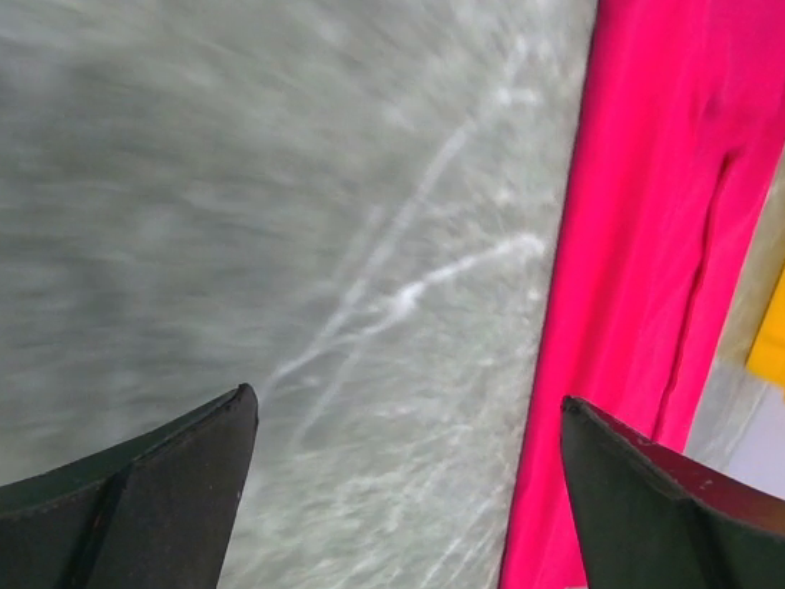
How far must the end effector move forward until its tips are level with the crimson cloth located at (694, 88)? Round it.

Roughly 23 centimeters ahead of the tips.

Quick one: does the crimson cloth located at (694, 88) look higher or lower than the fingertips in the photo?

In the photo, the crimson cloth located at (694, 88) appears higher than the fingertips.

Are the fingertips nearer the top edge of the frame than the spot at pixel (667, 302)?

No.

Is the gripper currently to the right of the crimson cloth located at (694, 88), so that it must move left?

No.

